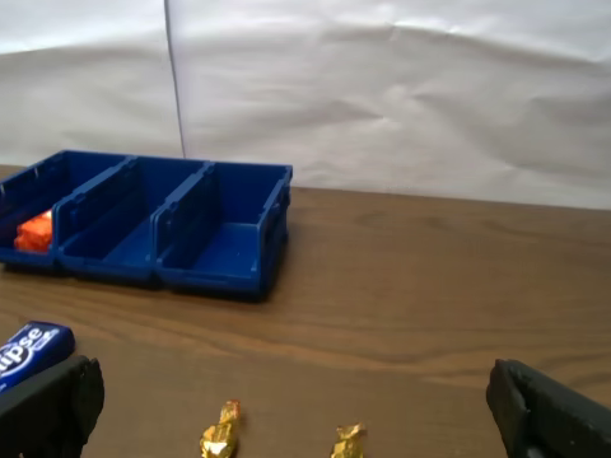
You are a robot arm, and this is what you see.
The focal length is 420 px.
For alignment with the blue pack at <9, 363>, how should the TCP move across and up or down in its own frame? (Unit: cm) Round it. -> left: 20 centimeters, then down: 14 centimeters
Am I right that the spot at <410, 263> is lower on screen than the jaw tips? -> no
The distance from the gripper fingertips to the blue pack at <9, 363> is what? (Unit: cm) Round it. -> 28 centimeters
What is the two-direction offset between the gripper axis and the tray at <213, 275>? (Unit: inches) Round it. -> left: 3 inches, then down: 5 inches
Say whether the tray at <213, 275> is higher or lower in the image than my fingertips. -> higher
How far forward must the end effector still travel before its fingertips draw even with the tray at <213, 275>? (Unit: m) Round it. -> 0.24 meters
